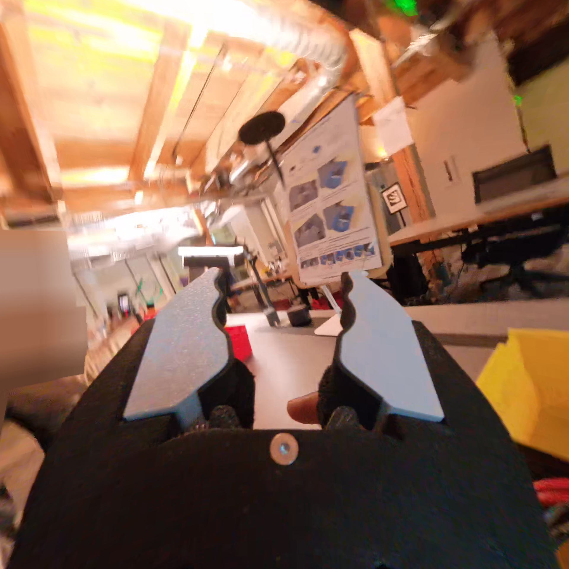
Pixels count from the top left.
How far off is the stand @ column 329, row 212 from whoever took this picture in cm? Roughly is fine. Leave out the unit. 66
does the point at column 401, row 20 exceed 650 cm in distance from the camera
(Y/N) N
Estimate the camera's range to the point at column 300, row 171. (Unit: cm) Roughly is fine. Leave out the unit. 73
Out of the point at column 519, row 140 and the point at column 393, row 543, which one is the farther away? point at column 519, row 140
